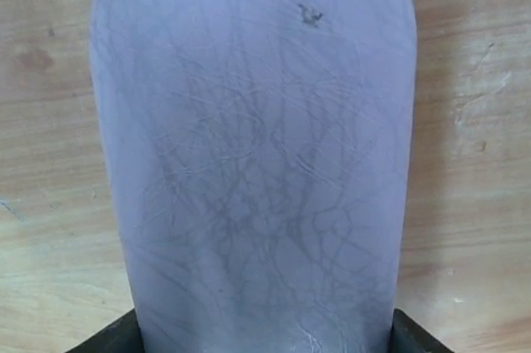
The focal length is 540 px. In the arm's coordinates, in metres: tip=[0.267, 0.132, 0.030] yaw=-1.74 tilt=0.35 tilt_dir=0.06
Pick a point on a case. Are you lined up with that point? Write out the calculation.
Case: at (254, 182)
Going straight down, the gripper lands at: (269, 323)
Offset right in the image ≈ 0.001 m
Offset up in the image ≈ 0.053 m
Image right, in the arm's axes = (cos(yaw), sin(yaw)) = (cos(-1.74), sin(-1.74)) = (-0.168, -0.986)
Image up, in the arm's axes = (-sin(yaw), cos(yaw)) = (0.986, -0.168)
Move = offset right × image right + offset up × image up = 0.001 × (-0.168, -0.986) + 0.053 × (0.986, -0.168) = (0.052, -0.010) m
Target = tip + move = (0.267, 0.132) + (0.052, -0.010) = (0.319, 0.122) m
Distance to move = √(0.052² + (-0.010)²) = 0.053 m
Lined up (within 0.02 m)? 0.053 ≥ 0.02, so no
